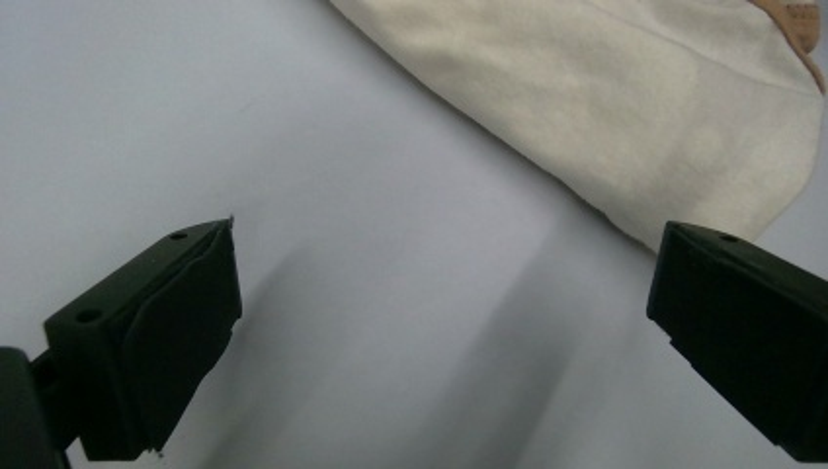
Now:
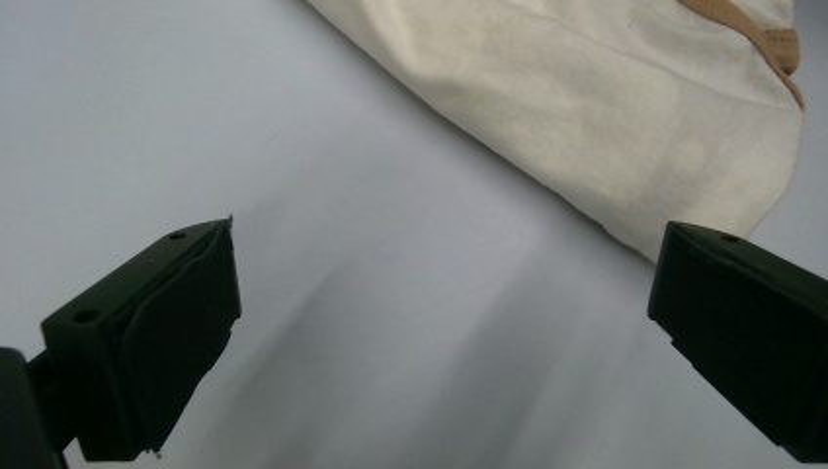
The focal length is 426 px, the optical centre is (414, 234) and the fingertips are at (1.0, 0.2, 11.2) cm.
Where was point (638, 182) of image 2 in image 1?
[647, 171]
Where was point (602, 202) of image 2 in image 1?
[607, 191]
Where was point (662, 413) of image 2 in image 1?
[664, 412]
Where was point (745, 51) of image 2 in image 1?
[764, 29]
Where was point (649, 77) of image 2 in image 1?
[665, 54]
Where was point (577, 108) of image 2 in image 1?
[584, 87]
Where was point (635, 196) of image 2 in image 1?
[643, 186]
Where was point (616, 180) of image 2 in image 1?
[623, 168]
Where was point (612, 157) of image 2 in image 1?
[620, 143]
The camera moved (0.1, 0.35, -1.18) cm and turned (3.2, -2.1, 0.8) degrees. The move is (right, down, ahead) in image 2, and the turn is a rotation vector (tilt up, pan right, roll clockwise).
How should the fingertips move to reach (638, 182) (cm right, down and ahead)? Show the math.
Match in image 1: (647, 171)
Lens distortion: small
Without the rotation = (647, 171) rotated by (-3.2, 2.1, -0.8) degrees = (665, 191)
Disparity in x = 665 - 638 = 27 px
Pixels from centre = 665 - 414 = 251 px
Depth = (focal length · move right - pixels from centre · move ahead) / disparity = (426 · 0.1 - 251 · (-1.18)) / 27 = (42.6 - (-296.18)) / 27 = 338.78 / 27 = 12.5 cm
Right of the camera = (x - centre x) · depth / focal length = (638 - 414) · 12.5 / 426 = 6.6 cm
Down from the camera = (y - centre y) · depth / focal length = (182 - 234) · 12.5 / 426 = -1.5 cm
Offset = (right, down, depth) - fingertips = (6.6, -1.5, 12.5) - (1.0, 0.2, 11.2) = (5.6, -1.7, 1.3) cm
Between the fingers? no
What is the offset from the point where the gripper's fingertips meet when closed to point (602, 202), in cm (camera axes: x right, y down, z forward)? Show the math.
Match in image 1: (607, 191)
Lens distortion: small
Without the rotation = (607, 191) rotated by (-3.2, 2.1, -0.8) degrees = (625, 212)
Disparity in x = 625 - 602 = 23 px
Pixels from centre = 625 - 414 = 211 px
Depth = (focal length · move right - pixels from centre · move ahead) / disparity = (426 · 0.1 - 211 · (-1.18)) / 23 = (42.6 - (-248.98)) / 23 = 291.58 / 23 = 12.7 cm
Right of the camera = (x - centre x) · depth / focal length = (602 - 414) · 12.7 / 426 = 5.6 cm
Down from the camera = (y - centre y) · depth / focal length = (202 - 234) · 12.7 / 426 = -1.0 cm
Offset = (right, down, depth) - fingertips = (5.6, -1.0, 12.7) - (1.0, 0.2, 11.2) = (4.6, -1.2, 1.5) cm
Between the fingers? no
